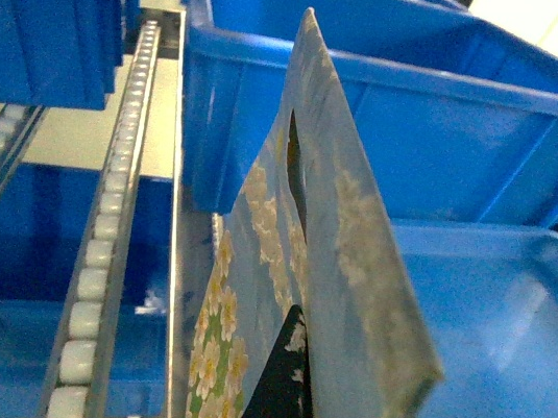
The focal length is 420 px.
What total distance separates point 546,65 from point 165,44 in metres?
0.708

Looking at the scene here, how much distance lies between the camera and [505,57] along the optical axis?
2.016 feet

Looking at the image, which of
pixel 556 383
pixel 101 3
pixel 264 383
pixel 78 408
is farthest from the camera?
pixel 101 3

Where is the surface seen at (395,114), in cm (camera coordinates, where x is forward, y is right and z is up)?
(35.1, 9.6, 7.8)

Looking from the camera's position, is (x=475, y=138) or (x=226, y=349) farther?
(x=475, y=138)

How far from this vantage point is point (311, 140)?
3.87 inches

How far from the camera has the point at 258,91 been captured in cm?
31.8

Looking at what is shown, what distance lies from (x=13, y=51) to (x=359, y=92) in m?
0.405

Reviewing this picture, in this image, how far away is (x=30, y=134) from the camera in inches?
20.60

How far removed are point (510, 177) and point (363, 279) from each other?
0.426 metres

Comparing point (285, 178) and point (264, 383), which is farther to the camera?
point (285, 178)

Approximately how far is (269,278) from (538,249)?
0.457 m

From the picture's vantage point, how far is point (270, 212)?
5.34 inches

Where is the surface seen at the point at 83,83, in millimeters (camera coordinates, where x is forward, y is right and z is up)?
(521, -242, 156)

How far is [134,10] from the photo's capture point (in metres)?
0.811

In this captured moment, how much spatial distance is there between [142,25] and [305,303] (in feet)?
3.092

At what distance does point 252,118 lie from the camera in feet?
1.091

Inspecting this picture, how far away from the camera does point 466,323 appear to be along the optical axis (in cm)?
38.6

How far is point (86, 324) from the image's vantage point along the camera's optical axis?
1.029 ft

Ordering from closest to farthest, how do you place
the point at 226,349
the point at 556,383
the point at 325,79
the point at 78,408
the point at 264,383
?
1. the point at 264,383
2. the point at 325,79
3. the point at 226,349
4. the point at 78,408
5. the point at 556,383

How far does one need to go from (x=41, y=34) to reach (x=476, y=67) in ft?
1.975

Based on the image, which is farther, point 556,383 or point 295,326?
point 556,383

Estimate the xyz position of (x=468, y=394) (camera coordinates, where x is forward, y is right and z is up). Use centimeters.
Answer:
(32.9, 15.0, -14.7)
